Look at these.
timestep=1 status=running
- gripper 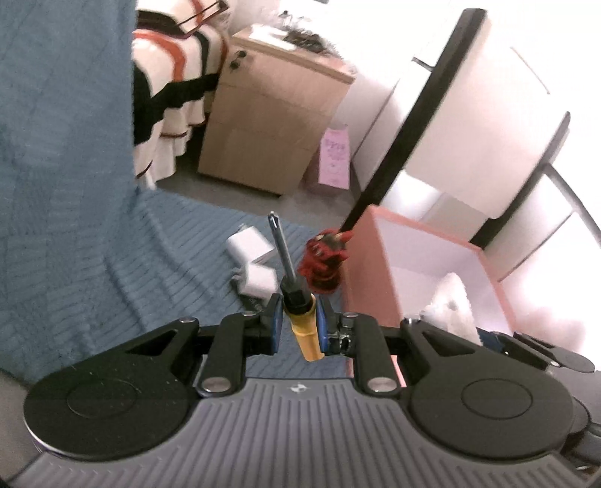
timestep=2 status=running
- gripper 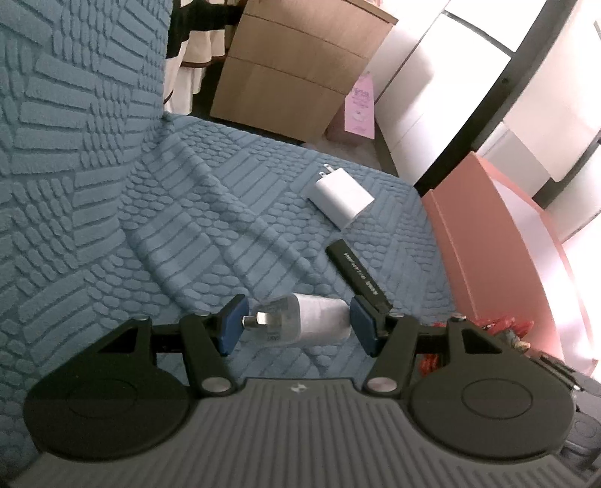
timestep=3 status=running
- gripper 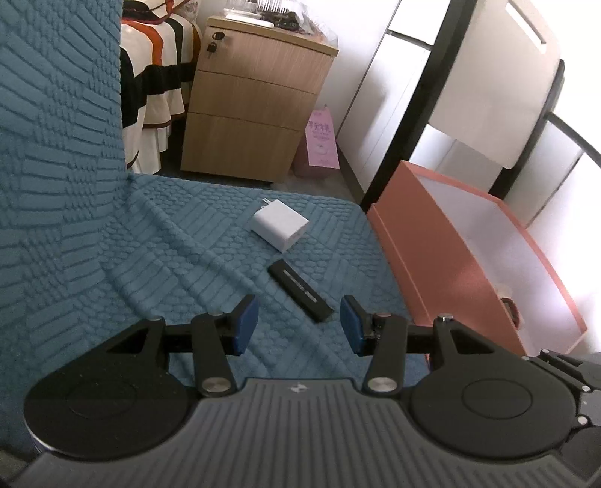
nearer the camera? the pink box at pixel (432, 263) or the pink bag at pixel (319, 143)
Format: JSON {"answer": "pink box"}
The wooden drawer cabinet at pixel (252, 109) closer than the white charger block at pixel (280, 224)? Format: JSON {"answer": false}
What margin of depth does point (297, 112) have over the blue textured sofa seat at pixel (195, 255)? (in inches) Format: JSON {"answer_in": 23.1}
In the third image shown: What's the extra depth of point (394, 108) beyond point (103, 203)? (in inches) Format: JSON {"answer_in": 29.6}
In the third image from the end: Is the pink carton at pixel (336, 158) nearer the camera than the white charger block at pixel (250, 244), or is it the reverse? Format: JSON {"answer": "white charger block"}
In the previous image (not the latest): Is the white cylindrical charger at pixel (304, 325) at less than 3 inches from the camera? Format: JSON {"answer": false}
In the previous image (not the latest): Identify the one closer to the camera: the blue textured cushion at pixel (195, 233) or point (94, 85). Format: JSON {"answer": "point (94, 85)"}
